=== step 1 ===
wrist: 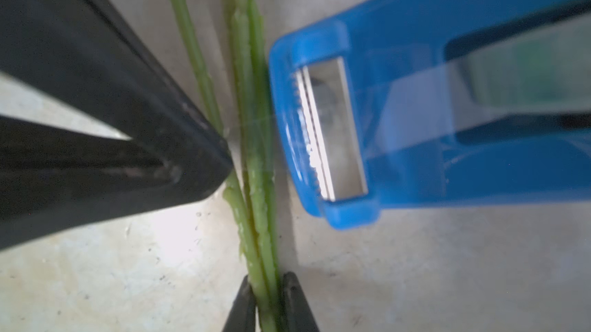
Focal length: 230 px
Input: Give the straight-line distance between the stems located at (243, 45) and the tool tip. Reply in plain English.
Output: The fingertips are 3.3 inches from the stems located at (243, 45).
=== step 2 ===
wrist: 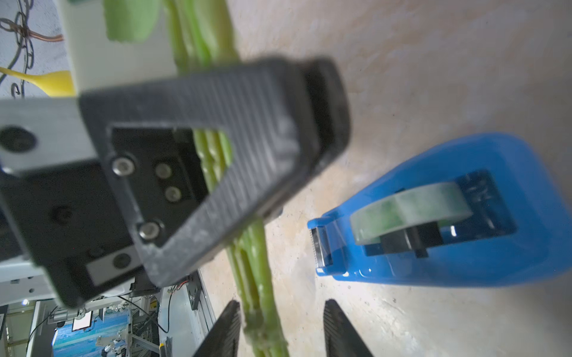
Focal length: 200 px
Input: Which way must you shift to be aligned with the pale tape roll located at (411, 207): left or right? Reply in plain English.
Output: It's right for the pale tape roll located at (411, 207).
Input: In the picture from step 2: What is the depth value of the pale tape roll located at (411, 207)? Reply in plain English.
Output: 3.1 inches from the camera.
